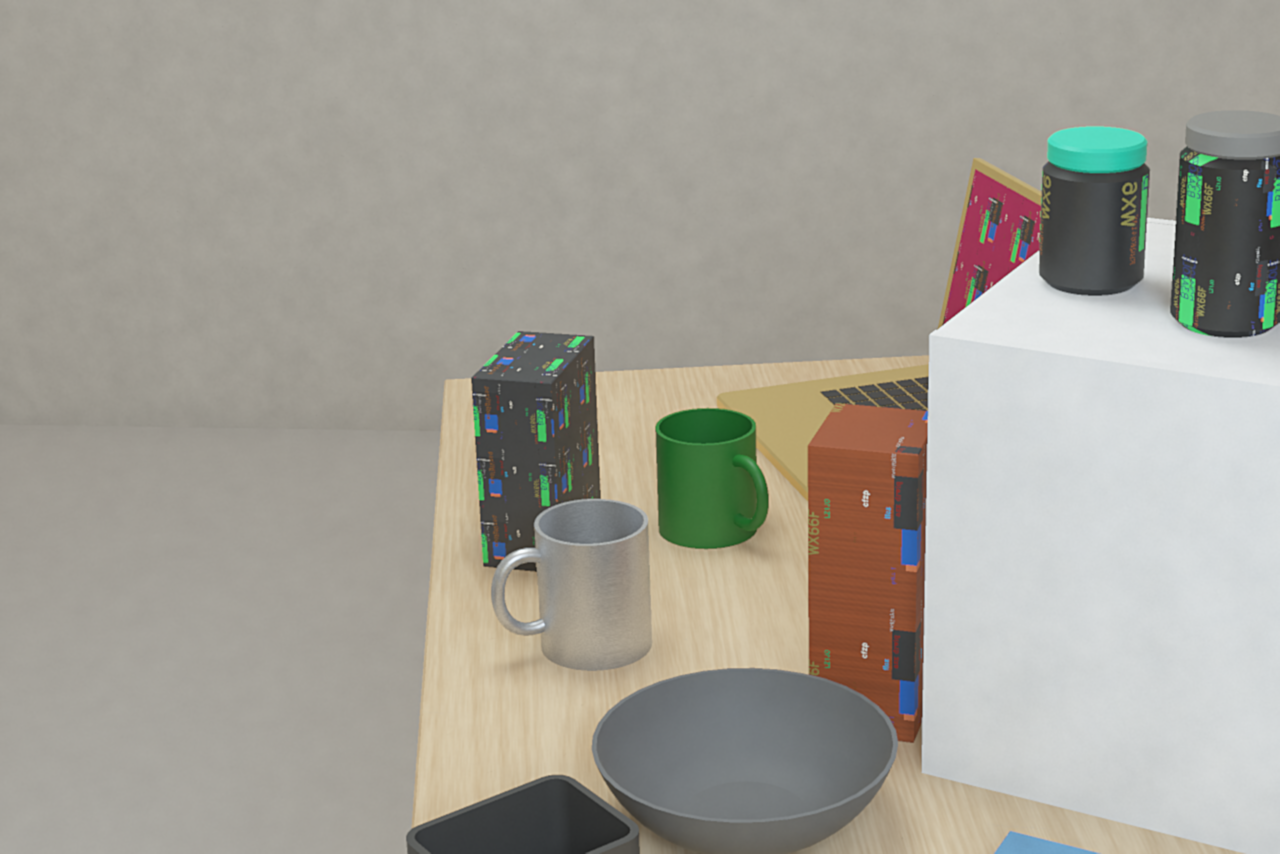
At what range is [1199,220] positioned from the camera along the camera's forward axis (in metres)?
1.26

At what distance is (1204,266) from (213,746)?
2129mm

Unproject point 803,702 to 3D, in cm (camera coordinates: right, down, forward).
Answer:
(10.7, 18.0, 141.6)

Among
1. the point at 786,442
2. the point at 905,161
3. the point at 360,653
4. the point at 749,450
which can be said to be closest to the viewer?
the point at 749,450

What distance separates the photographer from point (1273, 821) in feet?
4.25

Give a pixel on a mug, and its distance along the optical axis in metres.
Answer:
(709, 478), 1.717 metres

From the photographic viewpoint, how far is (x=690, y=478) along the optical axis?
1.72 metres

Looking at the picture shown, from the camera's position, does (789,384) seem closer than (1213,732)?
No

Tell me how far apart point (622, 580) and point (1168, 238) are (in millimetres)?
444

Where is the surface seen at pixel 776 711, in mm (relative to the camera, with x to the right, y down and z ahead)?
(90, 187, 1422)

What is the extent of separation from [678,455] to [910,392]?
0.38 m

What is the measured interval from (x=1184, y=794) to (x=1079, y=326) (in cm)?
29.2

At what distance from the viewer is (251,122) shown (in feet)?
13.17

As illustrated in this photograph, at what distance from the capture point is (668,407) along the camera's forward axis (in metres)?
2.04

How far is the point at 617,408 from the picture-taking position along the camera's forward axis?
203.7cm

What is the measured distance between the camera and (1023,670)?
1.34 metres

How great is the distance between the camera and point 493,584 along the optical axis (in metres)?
1.54

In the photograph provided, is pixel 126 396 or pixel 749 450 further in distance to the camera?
pixel 126 396

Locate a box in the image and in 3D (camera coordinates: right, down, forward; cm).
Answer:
(869,557), at (14.9, 8.5, 140.4)
